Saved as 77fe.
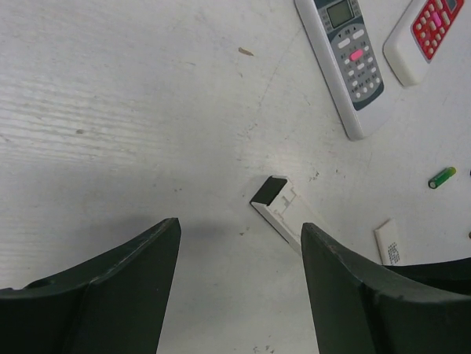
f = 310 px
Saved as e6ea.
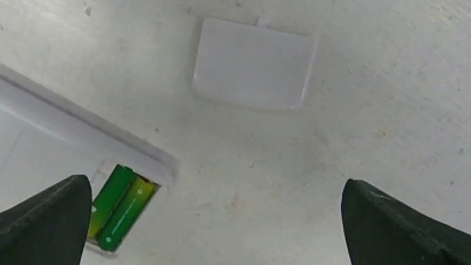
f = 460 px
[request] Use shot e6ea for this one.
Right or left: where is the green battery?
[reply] Left.
